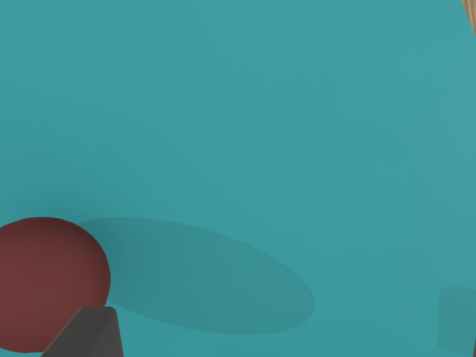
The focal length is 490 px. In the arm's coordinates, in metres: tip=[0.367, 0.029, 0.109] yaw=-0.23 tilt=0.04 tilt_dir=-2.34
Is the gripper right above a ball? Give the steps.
Ball: pixel (32, 282)
Going straight down, the gripper lands at: (299, 247)
Gap right in the image ≈ -0.070 m
Gap up in the image ≈ 0.009 m (measured parallel to the ground, though from here the point appears below the landing spot)
Image right, in the arm's axes = (cos(yaw), sin(yaw)) = (cos(-0.23), sin(-0.23)) = (0.974, -0.228)
Image up, in the arm's axes = (-sin(yaw), cos(yaw)) = (0.228, 0.974)
Move = gap right × image right + gap up × image up = -0.070 × (0.974, -0.228) + 0.009 × (0.228, 0.974) = (-0.066, 0.025) m
New position = tip + move = (0.367, 0.029) + (-0.066, 0.025) = (0.301, 0.054) m
Length of the move = √((-0.066)² + 0.025²) = 0.071 m
Lined up (within 0.02 m)? 0.071 ≥ 0.02, so no
